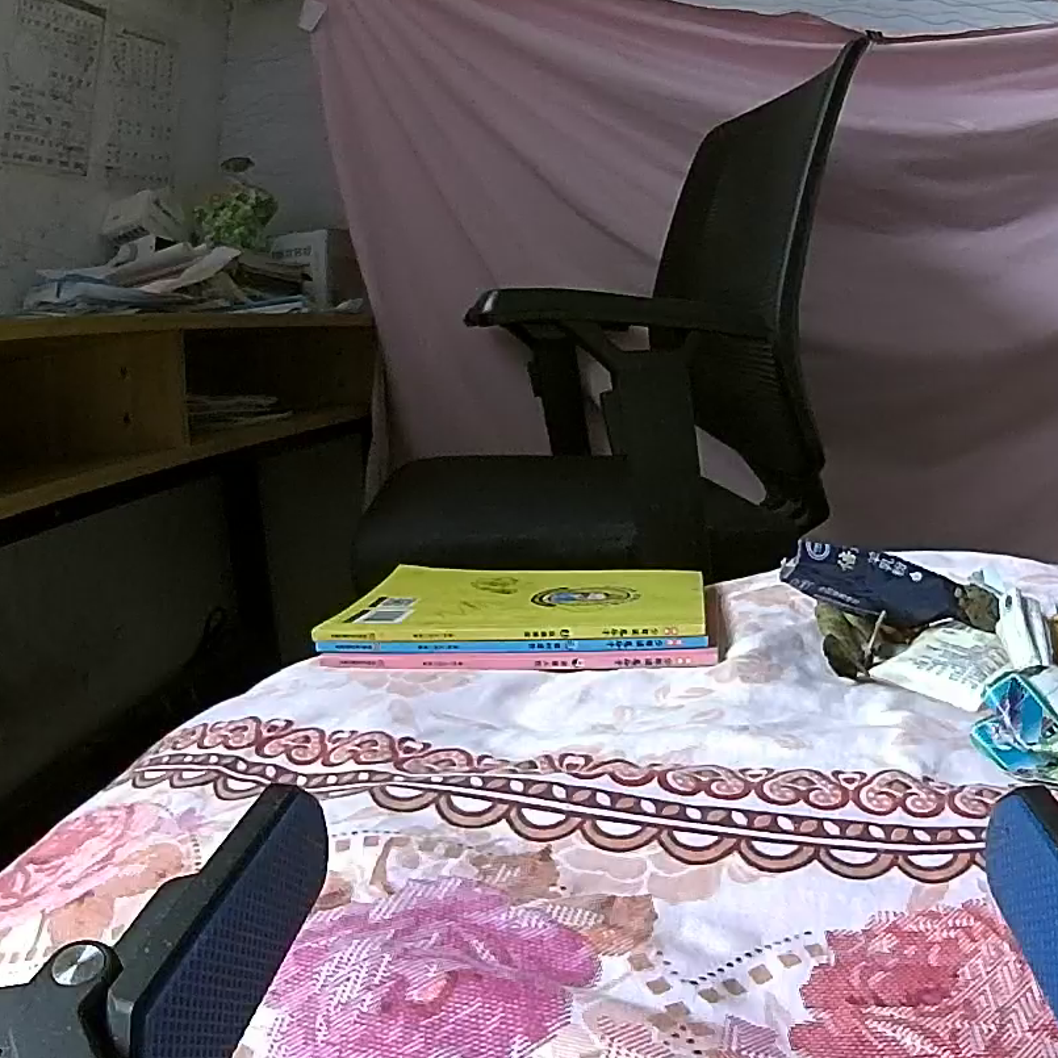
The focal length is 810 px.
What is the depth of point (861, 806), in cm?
25.1
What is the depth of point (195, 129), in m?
1.07
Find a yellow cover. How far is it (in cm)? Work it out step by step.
Location: (458, 606)
Endpoints: (352, 605), (701, 600)
Apparent size = √((701 − 352)² + (605 − 600)²) = 349 px
Real size ≈ 20.2 cm
Depth = focal length × real size / apparent size = 810 × 20.2 / 349 = 46.9 cm
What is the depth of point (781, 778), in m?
0.27
